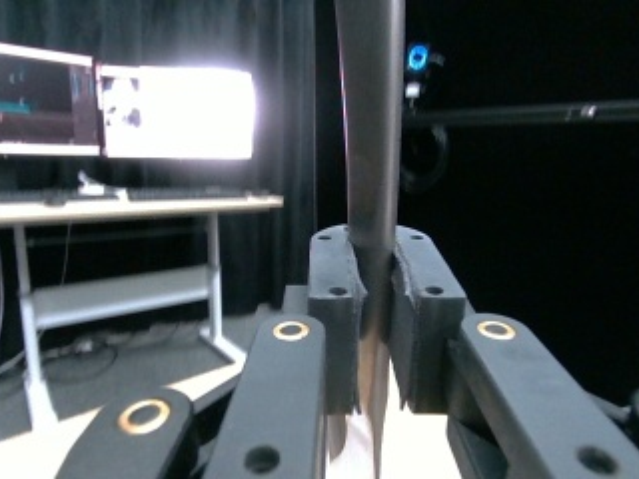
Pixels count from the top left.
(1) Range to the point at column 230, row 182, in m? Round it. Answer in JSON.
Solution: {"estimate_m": 2.2}
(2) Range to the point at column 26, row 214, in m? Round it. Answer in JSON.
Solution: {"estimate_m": 1.2}
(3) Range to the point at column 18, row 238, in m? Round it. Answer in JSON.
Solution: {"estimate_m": 1.5}
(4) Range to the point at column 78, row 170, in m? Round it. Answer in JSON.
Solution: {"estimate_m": 1.8}
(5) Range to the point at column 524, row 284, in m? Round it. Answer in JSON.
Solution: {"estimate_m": 1.2}
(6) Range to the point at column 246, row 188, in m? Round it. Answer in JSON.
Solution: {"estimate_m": 2.3}
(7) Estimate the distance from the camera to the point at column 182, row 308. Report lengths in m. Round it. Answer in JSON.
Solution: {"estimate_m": 2.2}
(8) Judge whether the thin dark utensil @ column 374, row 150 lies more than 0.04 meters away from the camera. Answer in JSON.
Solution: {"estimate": true}
